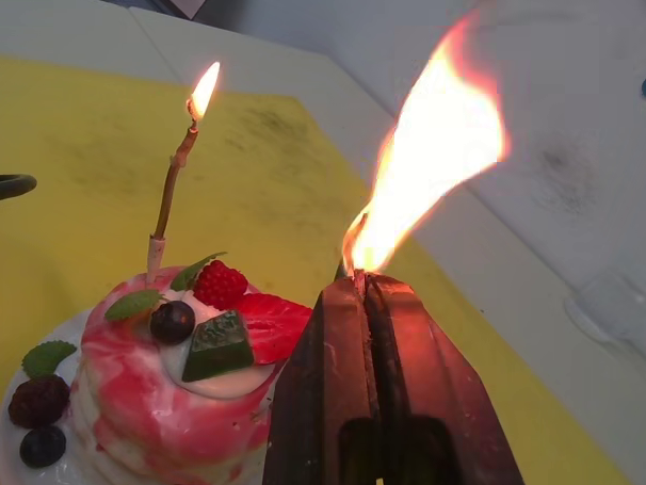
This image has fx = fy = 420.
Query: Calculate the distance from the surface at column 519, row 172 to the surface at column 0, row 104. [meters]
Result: 0.610 m
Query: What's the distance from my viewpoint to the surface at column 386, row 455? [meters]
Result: 0.064 m
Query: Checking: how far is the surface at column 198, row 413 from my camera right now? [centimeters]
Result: 13.6 cm
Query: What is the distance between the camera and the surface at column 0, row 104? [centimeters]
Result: 29.4 cm
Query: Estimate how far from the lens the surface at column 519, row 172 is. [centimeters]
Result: 61.0 cm
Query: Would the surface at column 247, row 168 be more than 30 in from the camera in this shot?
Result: no
